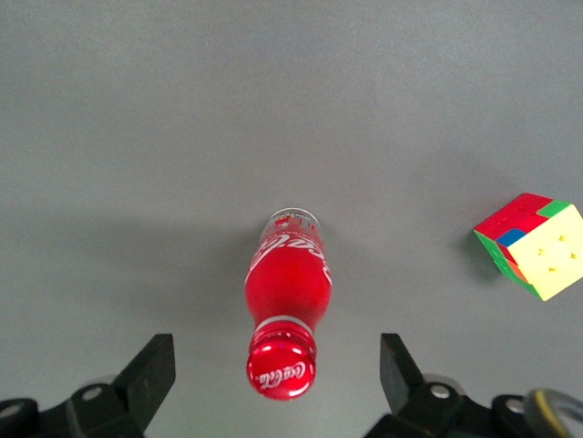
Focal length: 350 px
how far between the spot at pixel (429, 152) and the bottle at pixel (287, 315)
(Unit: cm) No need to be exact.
21
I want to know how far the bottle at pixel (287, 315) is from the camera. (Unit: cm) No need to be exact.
17
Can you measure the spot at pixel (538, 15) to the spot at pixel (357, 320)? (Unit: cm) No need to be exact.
30
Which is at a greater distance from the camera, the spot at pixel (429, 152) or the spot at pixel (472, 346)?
spot at pixel (472, 346)
